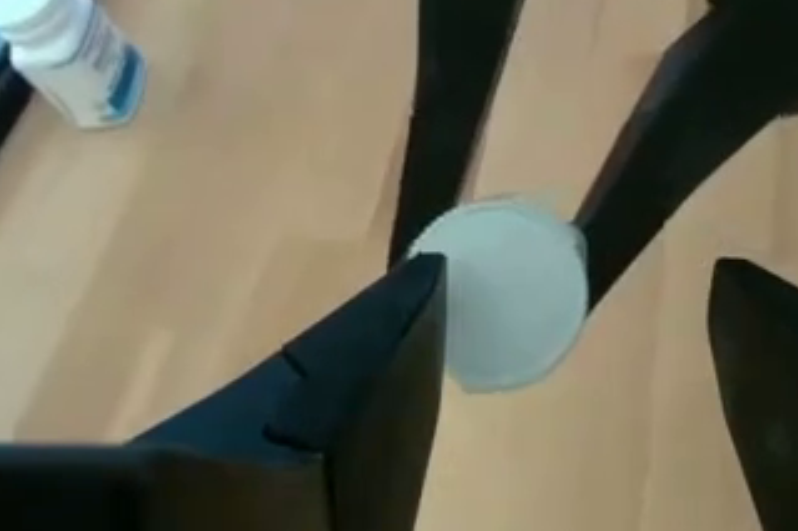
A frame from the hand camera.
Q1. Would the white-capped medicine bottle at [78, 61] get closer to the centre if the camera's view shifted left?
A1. yes

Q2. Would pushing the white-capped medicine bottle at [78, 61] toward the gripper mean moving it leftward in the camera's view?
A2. no

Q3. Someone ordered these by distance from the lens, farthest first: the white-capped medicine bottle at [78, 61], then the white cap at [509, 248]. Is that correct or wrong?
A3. correct

